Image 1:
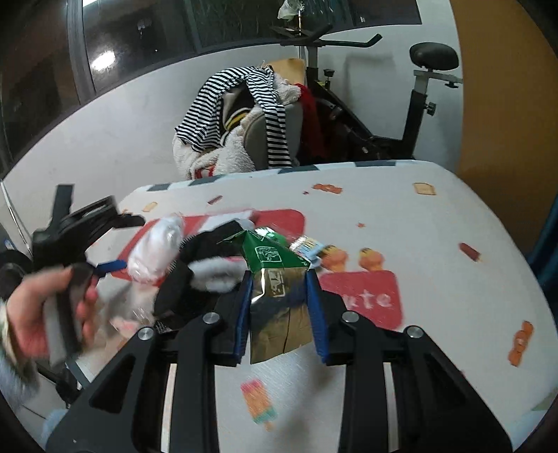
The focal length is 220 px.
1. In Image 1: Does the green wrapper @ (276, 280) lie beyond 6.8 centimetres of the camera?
Yes
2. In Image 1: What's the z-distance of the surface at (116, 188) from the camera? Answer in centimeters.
Around 91.1 centimetres
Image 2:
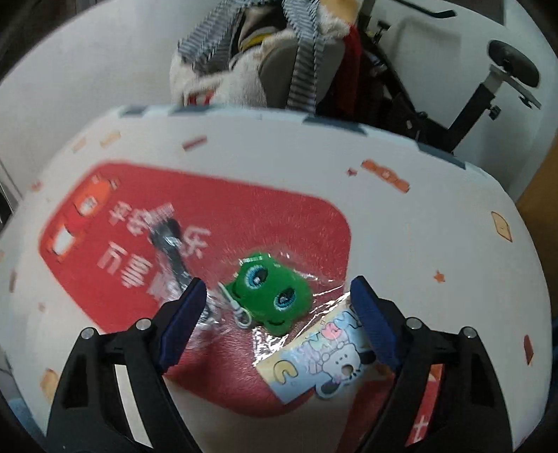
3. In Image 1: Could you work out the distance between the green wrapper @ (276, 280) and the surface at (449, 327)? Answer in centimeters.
Around 18.8 centimetres
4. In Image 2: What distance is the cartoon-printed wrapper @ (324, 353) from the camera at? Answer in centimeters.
Around 10.7 centimetres
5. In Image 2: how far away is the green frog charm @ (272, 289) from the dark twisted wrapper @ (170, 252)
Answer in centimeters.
Around 9.3 centimetres
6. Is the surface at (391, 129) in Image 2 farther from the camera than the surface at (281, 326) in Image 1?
Yes
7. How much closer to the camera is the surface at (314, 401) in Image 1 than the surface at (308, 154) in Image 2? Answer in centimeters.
9.6 centimetres
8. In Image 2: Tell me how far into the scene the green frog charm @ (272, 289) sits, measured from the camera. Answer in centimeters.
Around 11.5 centimetres
